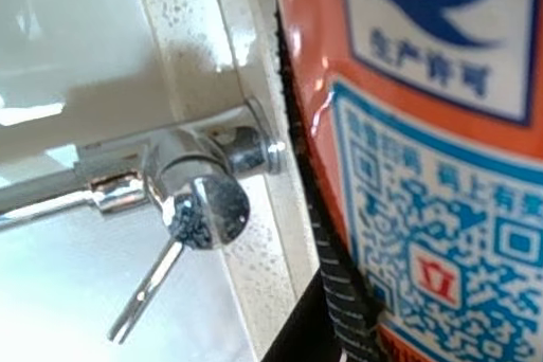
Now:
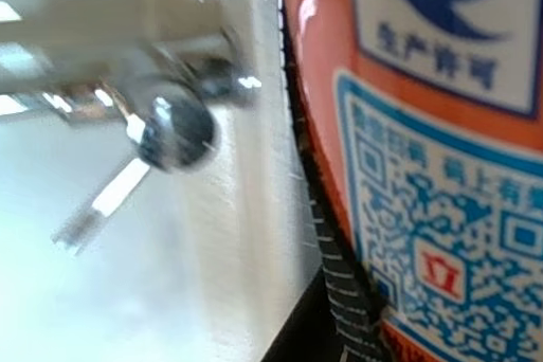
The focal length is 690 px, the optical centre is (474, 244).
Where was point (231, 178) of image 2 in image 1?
[271, 243]
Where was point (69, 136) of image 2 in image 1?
[106, 225]
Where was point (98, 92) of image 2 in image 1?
[129, 179]
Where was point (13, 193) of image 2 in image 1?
[67, 287]
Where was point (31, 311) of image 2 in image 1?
out of view
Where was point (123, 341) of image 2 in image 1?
out of view
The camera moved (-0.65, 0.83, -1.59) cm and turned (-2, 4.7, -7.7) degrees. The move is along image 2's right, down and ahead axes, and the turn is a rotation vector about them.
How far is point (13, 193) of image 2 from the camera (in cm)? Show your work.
Same point in image 1: (67, 287)
Lens distortion: too large to triangulate
Estimated depth ≈ 47.3 cm
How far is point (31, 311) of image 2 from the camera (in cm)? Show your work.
Same point in image 1: out of view, so can't triangulate
Estimated depth ≈ 52.4 cm
